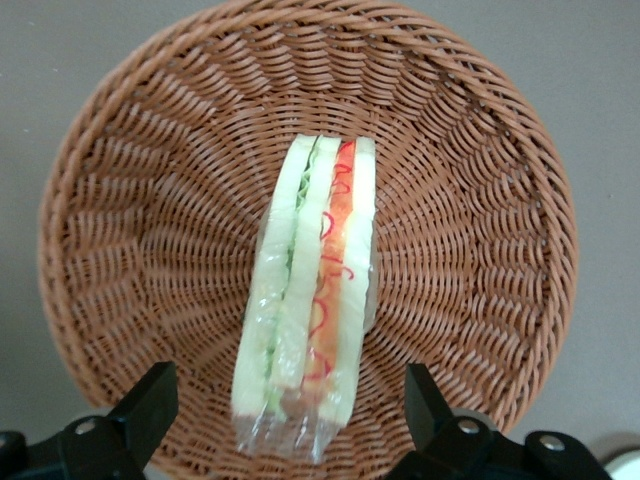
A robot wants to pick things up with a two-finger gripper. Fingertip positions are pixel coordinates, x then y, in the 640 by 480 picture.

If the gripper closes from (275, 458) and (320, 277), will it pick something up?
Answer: No

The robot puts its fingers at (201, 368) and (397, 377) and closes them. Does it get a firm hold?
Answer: Yes

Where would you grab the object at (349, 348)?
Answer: [[223, 316], [391, 316]]

